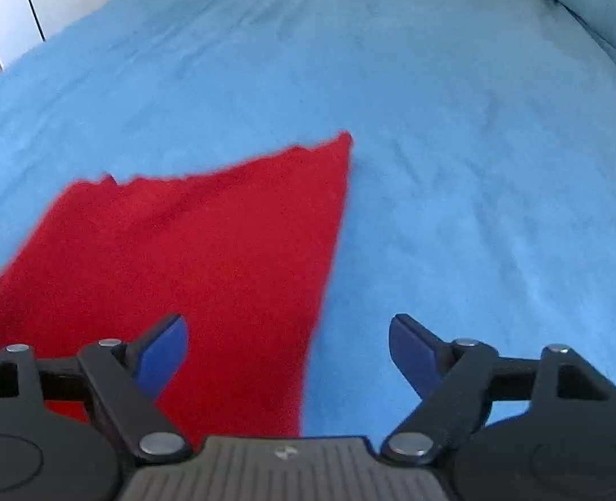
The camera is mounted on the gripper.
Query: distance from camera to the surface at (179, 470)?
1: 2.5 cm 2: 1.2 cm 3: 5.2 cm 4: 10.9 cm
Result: 3
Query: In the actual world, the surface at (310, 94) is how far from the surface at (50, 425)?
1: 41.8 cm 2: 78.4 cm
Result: 1
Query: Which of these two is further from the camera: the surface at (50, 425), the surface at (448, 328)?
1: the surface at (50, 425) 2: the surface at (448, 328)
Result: 2
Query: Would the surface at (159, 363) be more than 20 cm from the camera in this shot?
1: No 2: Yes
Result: 1
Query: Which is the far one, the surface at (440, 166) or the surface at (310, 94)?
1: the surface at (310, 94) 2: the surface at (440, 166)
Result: 1
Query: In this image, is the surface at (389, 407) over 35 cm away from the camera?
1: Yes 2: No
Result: 2
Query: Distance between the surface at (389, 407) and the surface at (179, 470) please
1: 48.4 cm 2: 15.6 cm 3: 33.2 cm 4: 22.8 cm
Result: 2
